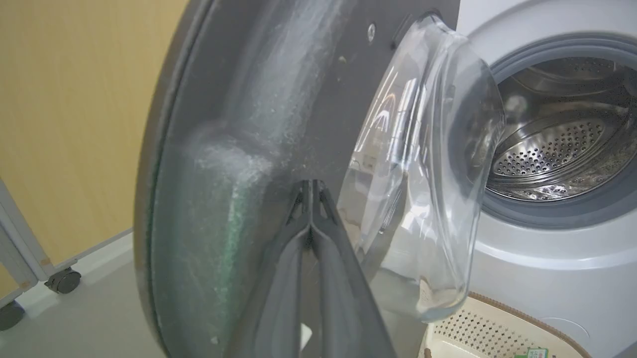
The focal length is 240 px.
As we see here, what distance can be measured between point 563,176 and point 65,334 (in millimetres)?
1111

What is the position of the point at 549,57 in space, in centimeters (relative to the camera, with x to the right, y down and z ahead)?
(35.9, -17.5, 35.2)

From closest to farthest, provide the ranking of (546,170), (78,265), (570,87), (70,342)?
(570,87) < (546,170) < (70,342) < (78,265)

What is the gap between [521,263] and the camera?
0.475 metres

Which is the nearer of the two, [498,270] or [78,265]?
[498,270]

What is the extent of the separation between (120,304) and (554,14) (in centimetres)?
105.7

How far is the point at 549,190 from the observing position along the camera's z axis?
1.451 feet

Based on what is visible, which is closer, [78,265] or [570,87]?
[570,87]

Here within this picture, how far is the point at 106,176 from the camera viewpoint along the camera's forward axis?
0.605m

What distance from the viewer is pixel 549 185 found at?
44.1cm

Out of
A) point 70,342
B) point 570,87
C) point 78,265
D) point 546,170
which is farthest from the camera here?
point 78,265

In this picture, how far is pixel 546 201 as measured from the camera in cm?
44.7

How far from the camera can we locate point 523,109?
16.48 inches

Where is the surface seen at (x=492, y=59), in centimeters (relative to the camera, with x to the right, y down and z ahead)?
(29.6, -18.7, 39.4)

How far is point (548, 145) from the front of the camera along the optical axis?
1.418ft

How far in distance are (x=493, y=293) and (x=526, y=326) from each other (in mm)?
80

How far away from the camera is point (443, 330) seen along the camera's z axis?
1.789ft

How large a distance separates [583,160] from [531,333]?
35.4 centimetres

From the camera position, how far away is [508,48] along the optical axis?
37.7 centimetres

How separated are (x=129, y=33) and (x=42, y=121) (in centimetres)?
26.2

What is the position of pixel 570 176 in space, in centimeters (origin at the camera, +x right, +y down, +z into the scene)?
(46.8, 0.9, 42.2)

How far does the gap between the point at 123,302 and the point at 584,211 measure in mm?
1029

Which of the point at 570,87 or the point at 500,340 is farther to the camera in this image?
the point at 500,340
